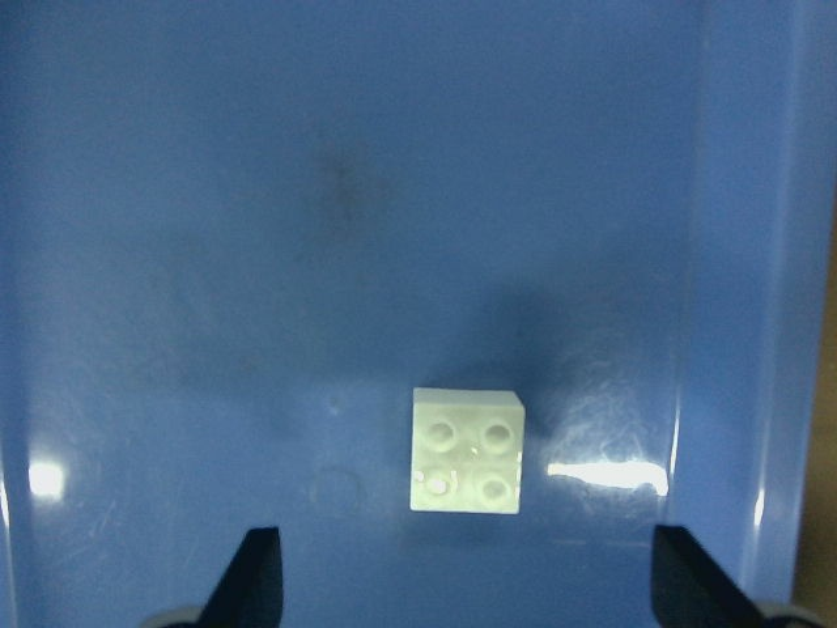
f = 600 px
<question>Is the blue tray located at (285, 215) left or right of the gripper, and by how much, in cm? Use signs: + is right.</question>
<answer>-6.2</answer>
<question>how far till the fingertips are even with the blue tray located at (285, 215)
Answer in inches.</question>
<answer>2.6</answer>
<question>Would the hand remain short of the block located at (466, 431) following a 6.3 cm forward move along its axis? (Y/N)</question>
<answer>N</answer>
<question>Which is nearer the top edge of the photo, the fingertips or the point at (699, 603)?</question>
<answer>the fingertips</answer>
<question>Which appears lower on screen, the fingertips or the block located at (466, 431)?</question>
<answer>the fingertips</answer>
